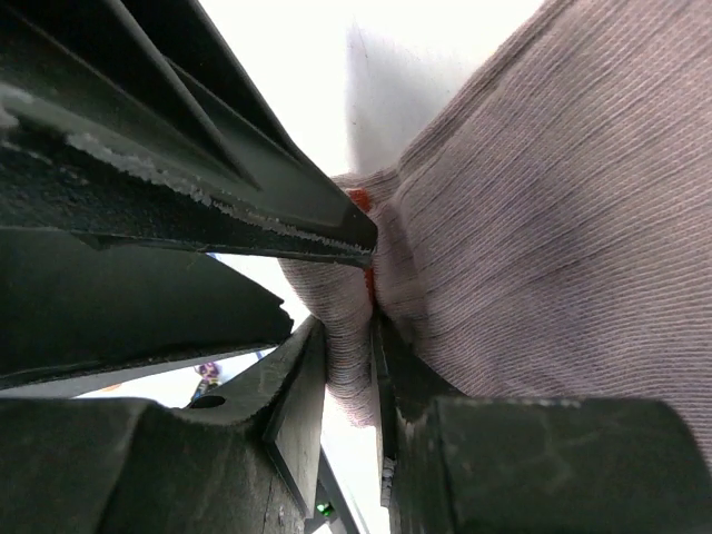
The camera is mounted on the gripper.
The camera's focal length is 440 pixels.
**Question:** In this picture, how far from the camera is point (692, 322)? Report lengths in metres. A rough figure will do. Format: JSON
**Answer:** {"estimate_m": 0.07}

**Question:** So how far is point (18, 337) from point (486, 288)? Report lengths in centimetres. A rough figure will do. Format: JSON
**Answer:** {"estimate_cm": 9}

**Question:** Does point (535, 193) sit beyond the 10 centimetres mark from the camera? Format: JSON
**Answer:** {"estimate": false}

